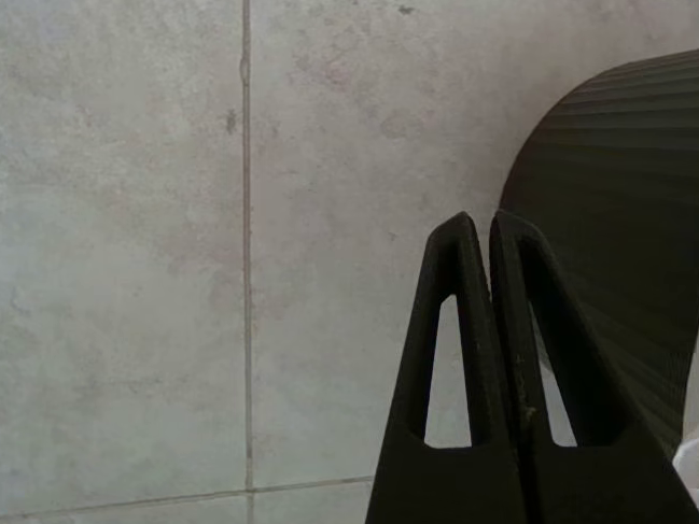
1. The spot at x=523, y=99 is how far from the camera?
Close to 367 millimetres.
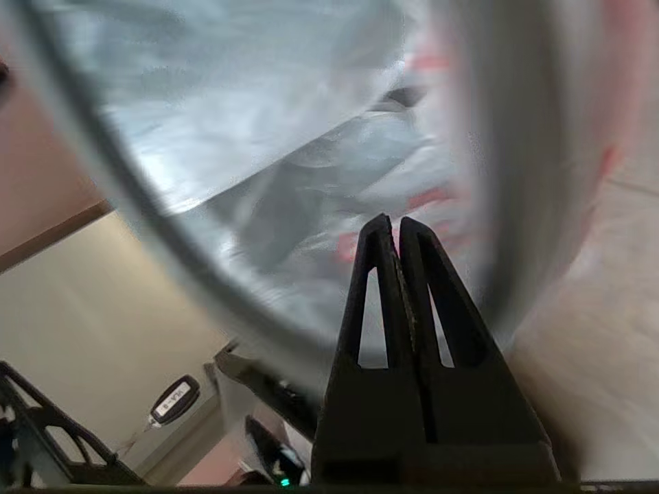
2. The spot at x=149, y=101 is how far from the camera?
Close to 225 millimetres.
